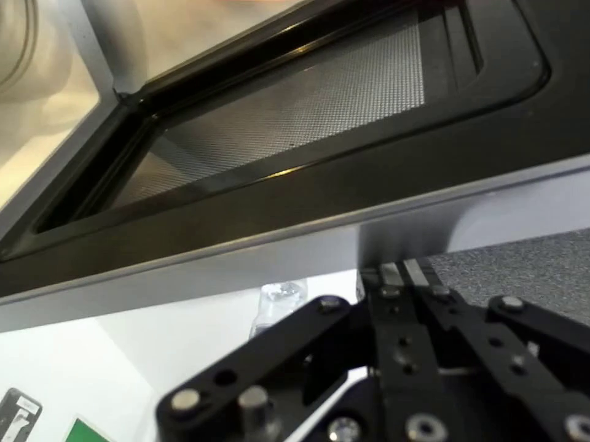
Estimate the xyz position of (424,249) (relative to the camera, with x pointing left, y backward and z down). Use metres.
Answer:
(-0.042, -0.143, 0.009)

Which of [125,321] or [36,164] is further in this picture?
[125,321]

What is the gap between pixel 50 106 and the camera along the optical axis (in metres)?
0.396

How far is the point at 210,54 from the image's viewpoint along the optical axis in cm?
38.0

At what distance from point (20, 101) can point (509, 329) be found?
42.7 centimetres

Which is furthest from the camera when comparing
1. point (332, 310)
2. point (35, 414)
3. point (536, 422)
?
point (35, 414)

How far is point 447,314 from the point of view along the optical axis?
0.389 feet

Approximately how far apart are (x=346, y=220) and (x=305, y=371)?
1.90 inches

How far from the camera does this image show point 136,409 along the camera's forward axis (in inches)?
46.54

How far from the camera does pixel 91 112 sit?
0.403 metres

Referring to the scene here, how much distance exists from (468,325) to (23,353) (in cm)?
85.2

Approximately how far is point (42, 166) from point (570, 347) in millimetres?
363

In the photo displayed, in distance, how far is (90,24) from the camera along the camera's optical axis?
389 millimetres

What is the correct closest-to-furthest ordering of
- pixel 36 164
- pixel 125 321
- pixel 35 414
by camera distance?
pixel 36 164 → pixel 35 414 → pixel 125 321

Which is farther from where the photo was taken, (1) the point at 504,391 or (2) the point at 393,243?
(2) the point at 393,243

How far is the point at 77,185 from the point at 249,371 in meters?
0.307

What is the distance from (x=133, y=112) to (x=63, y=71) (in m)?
0.062

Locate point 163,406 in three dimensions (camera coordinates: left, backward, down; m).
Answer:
(0.025, -0.086, 0.035)

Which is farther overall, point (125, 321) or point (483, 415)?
point (125, 321)

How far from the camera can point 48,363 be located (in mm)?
837

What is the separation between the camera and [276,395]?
0.097m

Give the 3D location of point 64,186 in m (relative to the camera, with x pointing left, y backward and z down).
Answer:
(0.173, -0.347, -0.026)

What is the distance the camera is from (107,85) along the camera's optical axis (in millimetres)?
415
